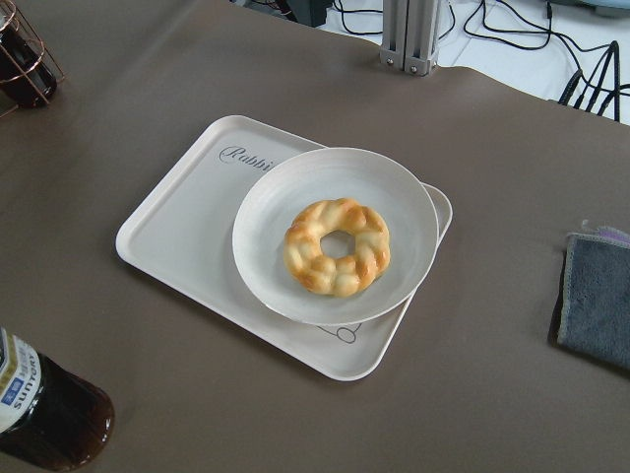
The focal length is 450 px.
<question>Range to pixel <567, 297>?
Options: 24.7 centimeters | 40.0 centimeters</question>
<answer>40.0 centimeters</answer>
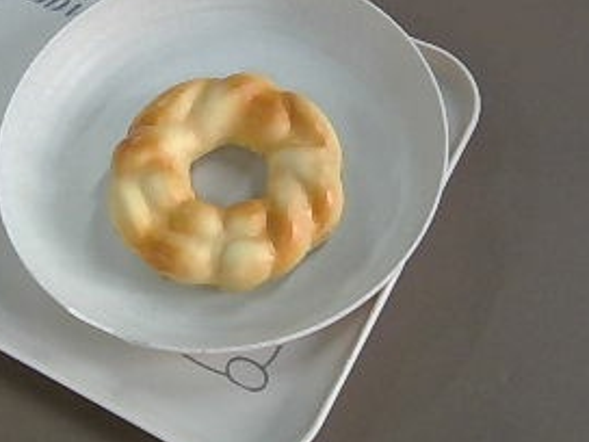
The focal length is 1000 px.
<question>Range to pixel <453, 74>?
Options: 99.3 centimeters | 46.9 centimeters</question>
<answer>46.9 centimeters</answer>
